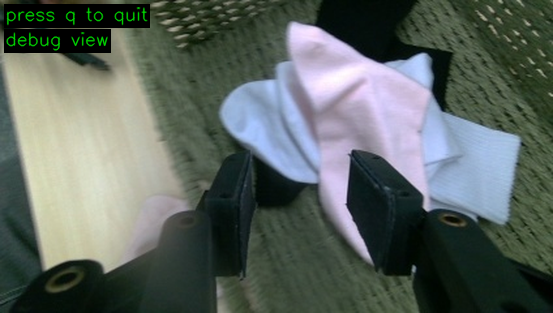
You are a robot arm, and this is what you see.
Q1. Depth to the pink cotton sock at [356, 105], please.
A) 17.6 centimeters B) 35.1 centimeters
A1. A

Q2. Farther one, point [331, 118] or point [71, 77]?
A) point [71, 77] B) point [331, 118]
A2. A

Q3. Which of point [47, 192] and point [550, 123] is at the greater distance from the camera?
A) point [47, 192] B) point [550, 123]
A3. A

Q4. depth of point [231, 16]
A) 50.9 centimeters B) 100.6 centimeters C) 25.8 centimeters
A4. C

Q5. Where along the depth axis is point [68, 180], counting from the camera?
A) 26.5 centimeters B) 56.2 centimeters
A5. A

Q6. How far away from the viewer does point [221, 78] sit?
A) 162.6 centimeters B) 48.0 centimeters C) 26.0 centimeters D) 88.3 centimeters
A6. C

